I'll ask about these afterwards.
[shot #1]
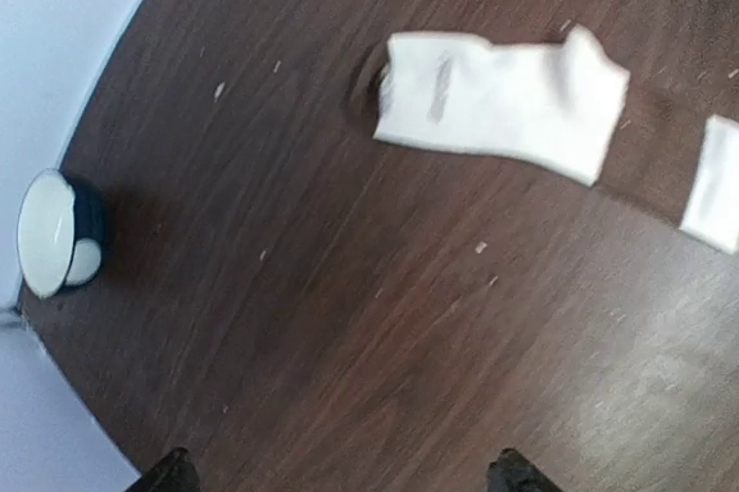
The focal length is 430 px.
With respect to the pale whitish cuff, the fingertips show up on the left side of the frame.
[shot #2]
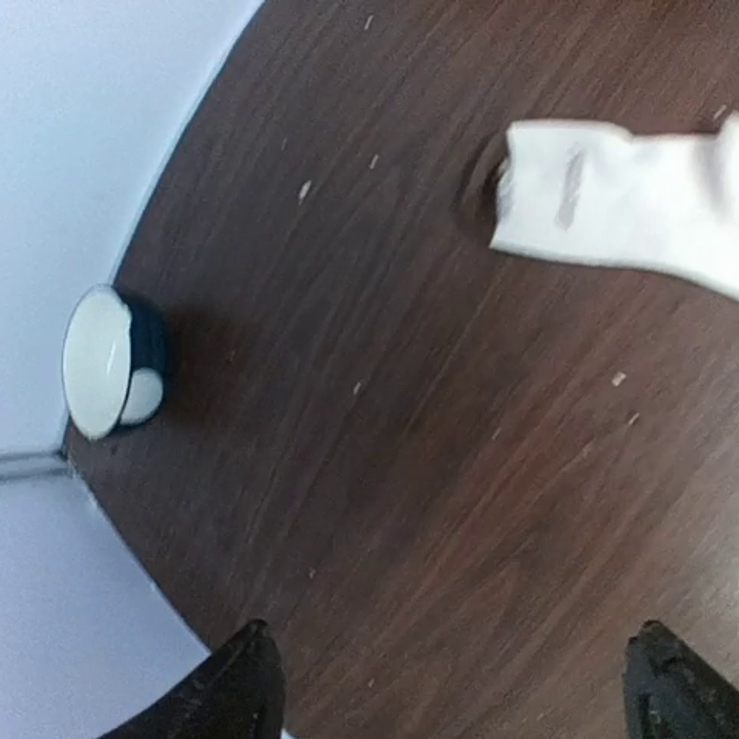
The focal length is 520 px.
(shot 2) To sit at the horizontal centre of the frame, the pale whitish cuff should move left.
